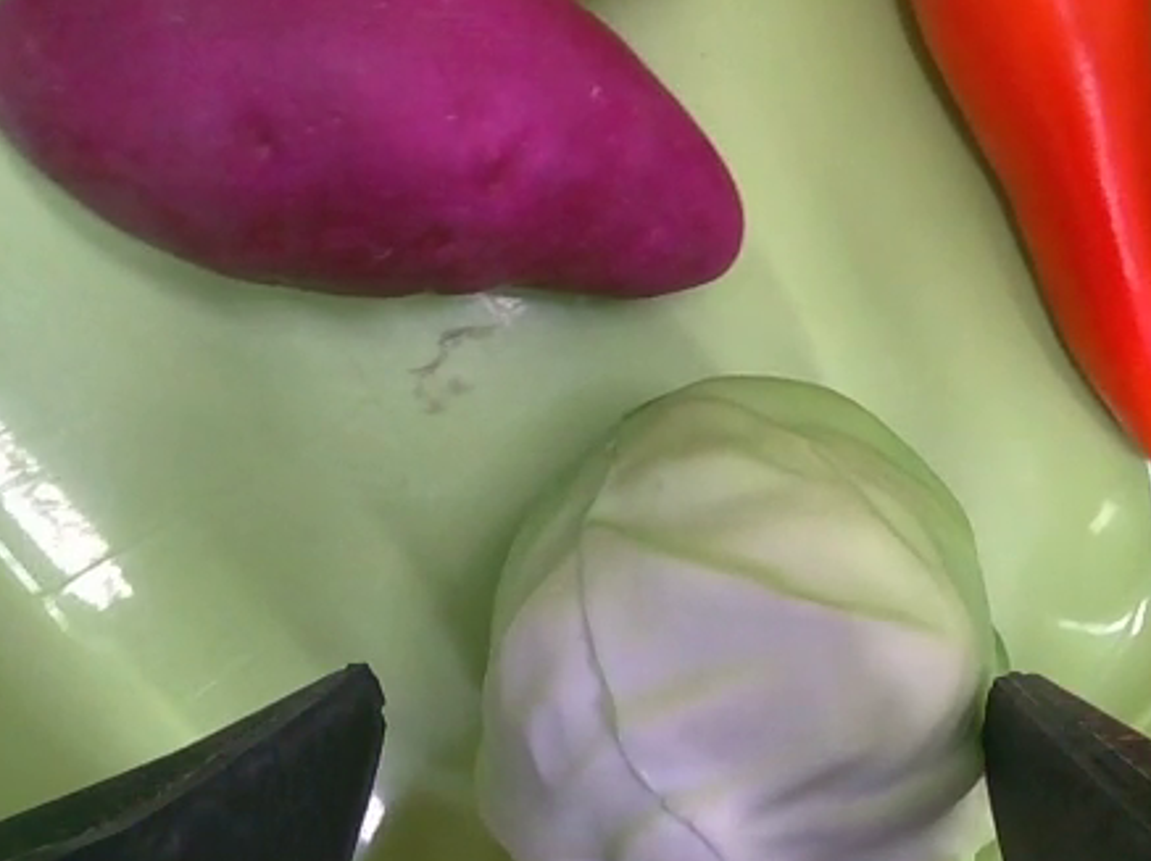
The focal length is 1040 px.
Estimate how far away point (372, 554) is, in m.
0.194
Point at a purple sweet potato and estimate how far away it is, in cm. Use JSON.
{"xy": [327, 109], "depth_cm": 13.2}
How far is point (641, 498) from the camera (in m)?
0.138
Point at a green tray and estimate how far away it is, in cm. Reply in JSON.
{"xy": [180, 491], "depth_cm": 18.0}
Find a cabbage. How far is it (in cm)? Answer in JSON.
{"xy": [749, 656], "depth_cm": 12.9}
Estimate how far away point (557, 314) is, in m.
0.197
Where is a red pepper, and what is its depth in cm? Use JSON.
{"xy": [1033, 17], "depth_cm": 18.7}
